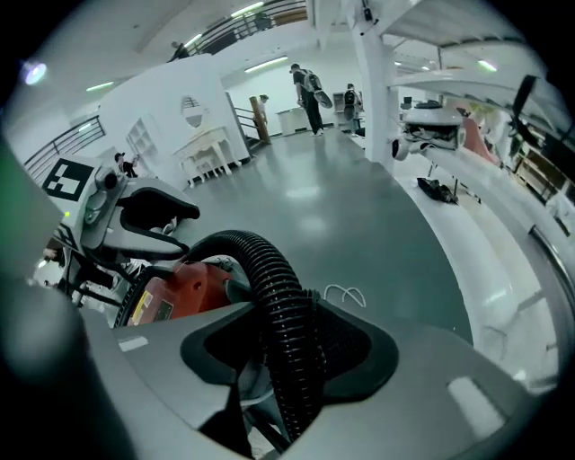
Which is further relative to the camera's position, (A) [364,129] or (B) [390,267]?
(A) [364,129]

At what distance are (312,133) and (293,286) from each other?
13.606 ft

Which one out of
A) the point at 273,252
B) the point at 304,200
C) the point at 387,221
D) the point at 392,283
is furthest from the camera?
the point at 304,200

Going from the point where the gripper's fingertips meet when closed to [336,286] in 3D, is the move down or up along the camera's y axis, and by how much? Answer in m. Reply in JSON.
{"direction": "down", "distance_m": 0.156}

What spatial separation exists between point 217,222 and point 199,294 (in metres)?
1.13

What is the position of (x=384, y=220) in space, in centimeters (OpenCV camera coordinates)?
(52.5, -6.6, 63.9)

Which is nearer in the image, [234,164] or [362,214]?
[362,214]

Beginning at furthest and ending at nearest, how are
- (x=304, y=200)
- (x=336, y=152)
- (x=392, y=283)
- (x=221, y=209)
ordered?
(x=336, y=152), (x=221, y=209), (x=304, y=200), (x=392, y=283)

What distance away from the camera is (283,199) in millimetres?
1059

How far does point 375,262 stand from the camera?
1.675 ft

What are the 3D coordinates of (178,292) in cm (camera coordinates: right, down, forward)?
(-13.0, 7.1, 12.9)

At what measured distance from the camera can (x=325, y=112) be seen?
134.31 inches

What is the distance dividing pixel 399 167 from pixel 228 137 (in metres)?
2.59

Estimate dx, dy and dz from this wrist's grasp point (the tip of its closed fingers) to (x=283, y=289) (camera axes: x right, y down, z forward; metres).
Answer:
(0.004, -0.014, -0.017)

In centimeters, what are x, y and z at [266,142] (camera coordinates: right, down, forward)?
(-56.7, -245.8, 327.9)

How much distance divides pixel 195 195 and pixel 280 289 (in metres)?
2.45

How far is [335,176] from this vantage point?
3.603 ft

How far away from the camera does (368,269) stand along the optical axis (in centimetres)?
50.0

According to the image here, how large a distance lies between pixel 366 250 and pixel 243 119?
410.4 cm

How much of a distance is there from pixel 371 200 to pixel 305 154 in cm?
135.5

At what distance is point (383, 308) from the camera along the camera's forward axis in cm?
38.6

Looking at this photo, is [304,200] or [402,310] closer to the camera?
[402,310]

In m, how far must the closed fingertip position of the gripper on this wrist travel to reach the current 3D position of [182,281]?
0.13

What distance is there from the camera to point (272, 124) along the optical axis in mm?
3734

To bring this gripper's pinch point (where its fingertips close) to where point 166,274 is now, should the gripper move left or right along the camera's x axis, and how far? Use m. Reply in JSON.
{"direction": "left", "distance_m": 0.166}

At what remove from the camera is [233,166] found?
235.1 cm

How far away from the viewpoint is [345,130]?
11.919ft
